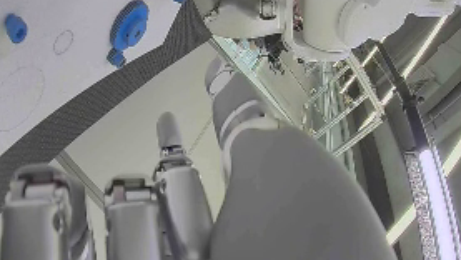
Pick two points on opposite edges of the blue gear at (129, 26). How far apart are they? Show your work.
Real size ≈ 6.0 cm
Edges: (115, 48), (144, 4)
Size in pixels = √((144 − 115)² + (48 − 4)²) = 53 px
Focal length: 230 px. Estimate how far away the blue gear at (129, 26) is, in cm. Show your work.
Depth = focal length × real size / size in pixels = 230 × 6.0 / 53 = 26.0 cm
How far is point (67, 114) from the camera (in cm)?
27.6
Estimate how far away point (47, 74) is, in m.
0.183
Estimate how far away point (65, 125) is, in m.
0.293
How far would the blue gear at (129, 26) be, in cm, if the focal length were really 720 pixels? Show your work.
Depth = focal length × real size / size in pixels = 720 × 6.0 / 53 = 81.5 cm
